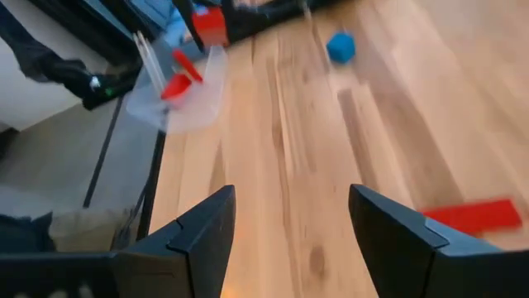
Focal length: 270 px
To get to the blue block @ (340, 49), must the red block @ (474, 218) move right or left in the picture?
left
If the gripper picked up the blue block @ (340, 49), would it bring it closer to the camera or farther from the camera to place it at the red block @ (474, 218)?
closer
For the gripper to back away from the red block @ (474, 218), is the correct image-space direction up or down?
up
